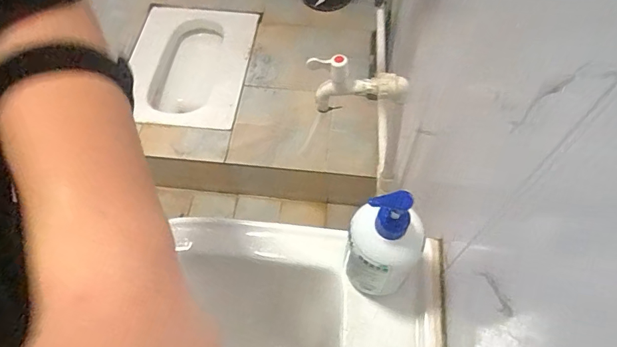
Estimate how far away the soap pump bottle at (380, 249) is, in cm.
44.4
